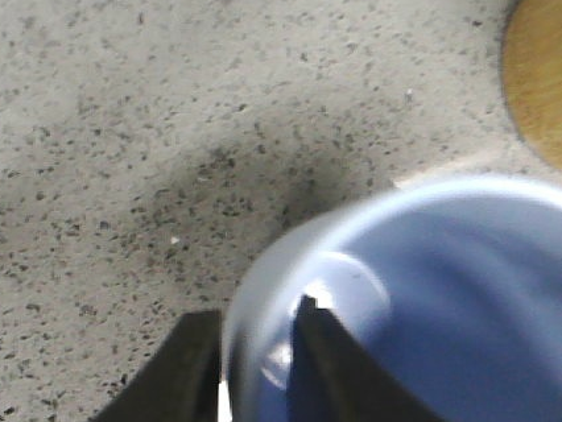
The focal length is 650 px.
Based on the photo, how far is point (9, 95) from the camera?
0.19 m

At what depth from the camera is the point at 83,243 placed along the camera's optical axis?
0.638 feet

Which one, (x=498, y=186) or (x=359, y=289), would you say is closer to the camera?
(x=498, y=186)

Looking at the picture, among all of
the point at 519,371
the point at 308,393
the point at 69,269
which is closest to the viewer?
the point at 308,393

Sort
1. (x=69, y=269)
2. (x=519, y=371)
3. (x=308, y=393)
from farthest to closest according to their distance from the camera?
1. (x=69, y=269)
2. (x=519, y=371)
3. (x=308, y=393)

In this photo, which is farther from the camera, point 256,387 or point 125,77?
point 125,77

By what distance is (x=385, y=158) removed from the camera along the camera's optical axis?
214mm

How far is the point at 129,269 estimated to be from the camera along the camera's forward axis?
197mm

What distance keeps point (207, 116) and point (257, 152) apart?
0.064 ft

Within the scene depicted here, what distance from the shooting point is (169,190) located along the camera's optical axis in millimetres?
200

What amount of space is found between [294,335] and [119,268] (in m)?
0.10

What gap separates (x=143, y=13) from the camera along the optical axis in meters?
0.20

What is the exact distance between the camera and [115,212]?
197mm

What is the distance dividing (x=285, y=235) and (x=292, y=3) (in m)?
0.07

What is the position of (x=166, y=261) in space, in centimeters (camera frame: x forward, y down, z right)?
(19.9, 1.6, -3.5)

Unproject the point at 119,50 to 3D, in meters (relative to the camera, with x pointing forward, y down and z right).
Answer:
(0.199, -0.050, -0.050)

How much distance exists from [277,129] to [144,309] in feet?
0.23

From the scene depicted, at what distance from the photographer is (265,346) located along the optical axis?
103 millimetres

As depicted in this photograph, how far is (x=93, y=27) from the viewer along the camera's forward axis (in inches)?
7.79

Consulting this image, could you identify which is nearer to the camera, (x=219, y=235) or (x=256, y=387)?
(x=256, y=387)

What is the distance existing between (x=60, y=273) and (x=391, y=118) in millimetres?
116

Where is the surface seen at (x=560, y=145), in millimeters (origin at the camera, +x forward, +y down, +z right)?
(208, -21, 88)

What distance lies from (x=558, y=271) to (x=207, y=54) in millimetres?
124
